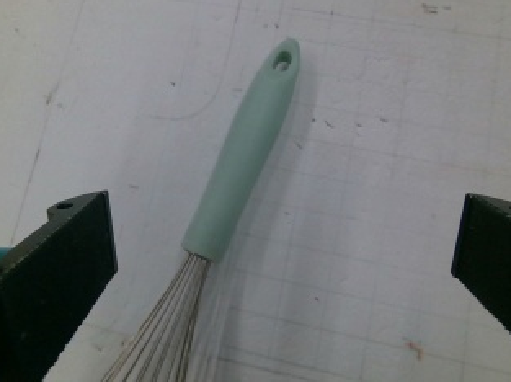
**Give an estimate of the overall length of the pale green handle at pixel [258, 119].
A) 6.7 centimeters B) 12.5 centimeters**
B

